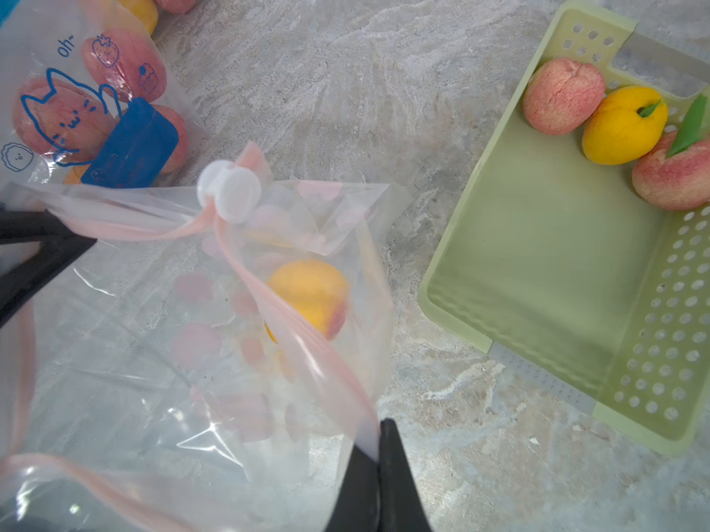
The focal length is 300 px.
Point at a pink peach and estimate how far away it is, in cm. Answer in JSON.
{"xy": [123, 61], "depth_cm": 26.2}
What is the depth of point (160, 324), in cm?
31.6
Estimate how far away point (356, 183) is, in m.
0.336
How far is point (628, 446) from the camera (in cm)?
28.9
